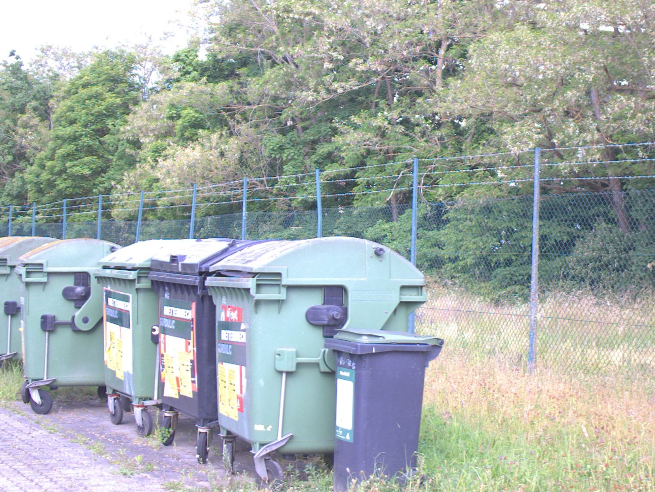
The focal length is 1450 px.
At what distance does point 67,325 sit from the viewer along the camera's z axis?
1181 centimetres

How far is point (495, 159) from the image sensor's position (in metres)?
38.1

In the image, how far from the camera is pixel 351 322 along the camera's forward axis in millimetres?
8050

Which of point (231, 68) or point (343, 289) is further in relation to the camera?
point (231, 68)

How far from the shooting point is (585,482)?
7.52m

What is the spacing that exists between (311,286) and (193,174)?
45494 mm

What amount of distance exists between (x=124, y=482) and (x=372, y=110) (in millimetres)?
41693

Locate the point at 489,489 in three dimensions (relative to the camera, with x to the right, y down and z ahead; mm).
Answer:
(851, 1266, 7572)

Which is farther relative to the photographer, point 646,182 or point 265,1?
point 265,1

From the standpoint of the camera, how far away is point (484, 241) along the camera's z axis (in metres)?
39.7

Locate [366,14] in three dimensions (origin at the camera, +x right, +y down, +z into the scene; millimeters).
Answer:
(1208, -7160, 44986)

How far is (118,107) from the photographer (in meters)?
71.9

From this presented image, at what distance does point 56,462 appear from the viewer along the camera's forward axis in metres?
9.26

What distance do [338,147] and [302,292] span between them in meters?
40.3

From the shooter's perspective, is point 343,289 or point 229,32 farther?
point 229,32

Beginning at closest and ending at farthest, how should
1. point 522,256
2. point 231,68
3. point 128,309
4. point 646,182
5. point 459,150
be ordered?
point 128,309 → point 646,182 → point 522,256 → point 459,150 → point 231,68

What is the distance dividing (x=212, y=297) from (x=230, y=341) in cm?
38

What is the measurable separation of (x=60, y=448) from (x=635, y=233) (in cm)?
2775

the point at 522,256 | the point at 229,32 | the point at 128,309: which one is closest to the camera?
the point at 128,309

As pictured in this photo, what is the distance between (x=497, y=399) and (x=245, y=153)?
1612 inches

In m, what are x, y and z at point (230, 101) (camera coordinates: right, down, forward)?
(-3.42, -5.04, 50.99)

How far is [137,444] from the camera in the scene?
10171mm

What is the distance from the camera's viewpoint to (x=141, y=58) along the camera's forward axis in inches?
2954
